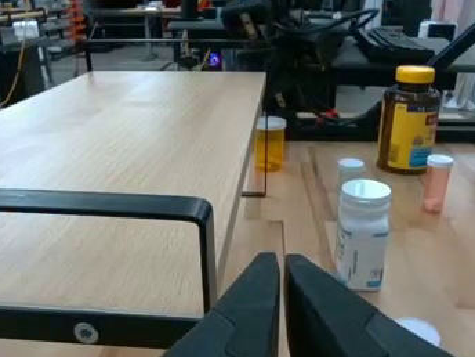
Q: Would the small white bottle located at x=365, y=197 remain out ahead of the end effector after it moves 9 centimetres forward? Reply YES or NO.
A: YES
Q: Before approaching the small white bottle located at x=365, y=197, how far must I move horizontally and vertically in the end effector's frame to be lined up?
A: 7.4 centimetres to the right, 5.1 centimetres down
